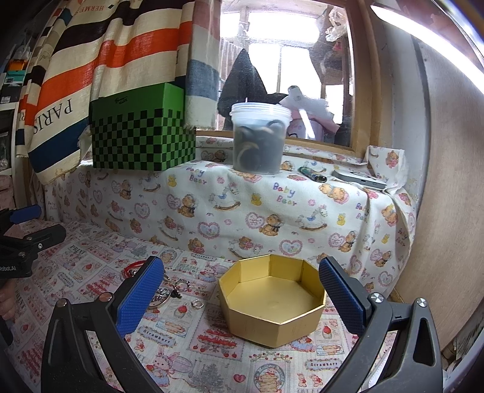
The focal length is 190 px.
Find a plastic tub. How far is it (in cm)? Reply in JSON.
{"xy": [261, 125], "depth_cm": 24.3}
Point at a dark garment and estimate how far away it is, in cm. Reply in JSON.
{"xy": [244, 83], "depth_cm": 50.2}
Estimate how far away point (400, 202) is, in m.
0.22
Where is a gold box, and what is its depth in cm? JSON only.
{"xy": [273, 298], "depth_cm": 21.2}
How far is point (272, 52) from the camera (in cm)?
42.3
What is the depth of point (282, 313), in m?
0.18
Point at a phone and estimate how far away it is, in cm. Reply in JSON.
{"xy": [363, 179], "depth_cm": 26.2}
